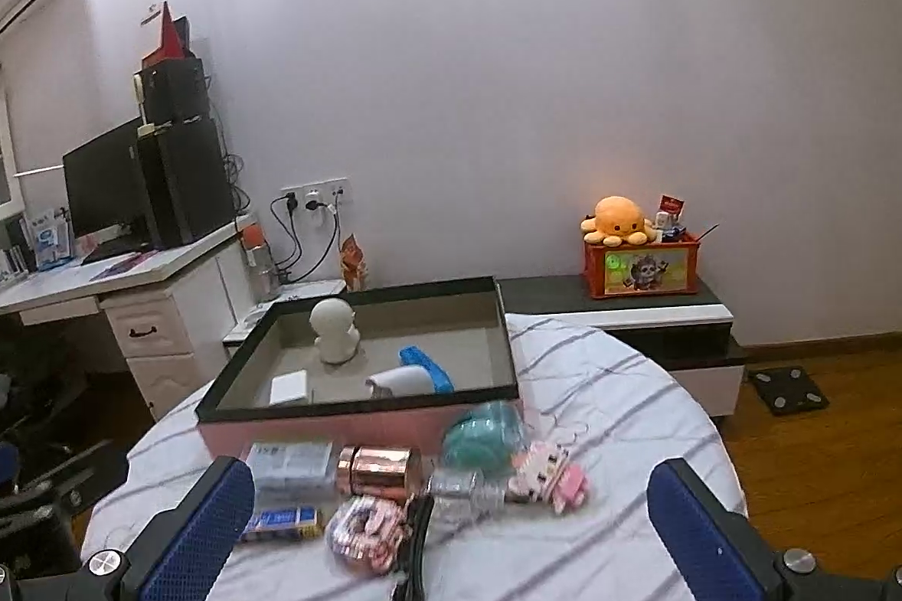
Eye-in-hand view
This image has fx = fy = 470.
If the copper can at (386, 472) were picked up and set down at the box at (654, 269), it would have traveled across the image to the right.
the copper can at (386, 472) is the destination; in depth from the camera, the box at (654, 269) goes closer
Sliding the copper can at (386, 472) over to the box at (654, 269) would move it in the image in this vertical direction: up.
